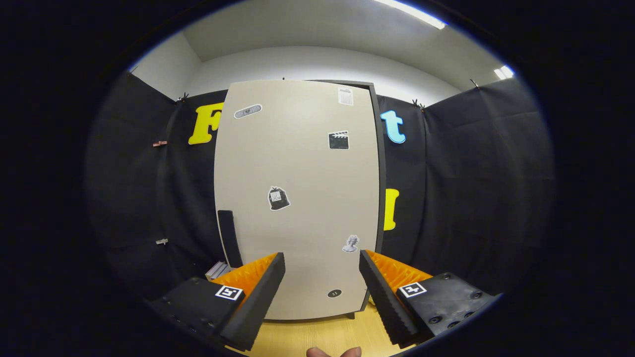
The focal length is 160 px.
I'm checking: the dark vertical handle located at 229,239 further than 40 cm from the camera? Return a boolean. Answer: False
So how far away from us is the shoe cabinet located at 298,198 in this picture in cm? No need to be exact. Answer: 32 cm.
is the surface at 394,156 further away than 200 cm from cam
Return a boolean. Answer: False
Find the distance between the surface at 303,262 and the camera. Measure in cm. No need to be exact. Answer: 33 cm.
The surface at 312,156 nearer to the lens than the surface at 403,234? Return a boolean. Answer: True
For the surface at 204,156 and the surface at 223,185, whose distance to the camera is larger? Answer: The surface at 204,156.
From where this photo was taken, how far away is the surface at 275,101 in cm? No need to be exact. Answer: 30 cm.
